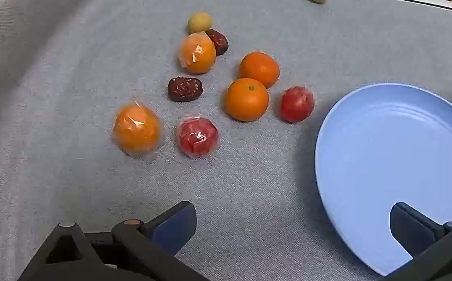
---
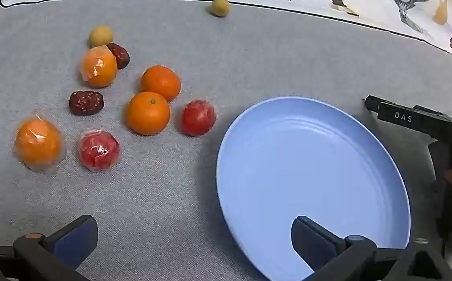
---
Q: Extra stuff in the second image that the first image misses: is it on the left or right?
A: right
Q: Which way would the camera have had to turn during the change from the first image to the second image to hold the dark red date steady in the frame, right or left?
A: left
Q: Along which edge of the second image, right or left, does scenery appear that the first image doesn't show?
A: right
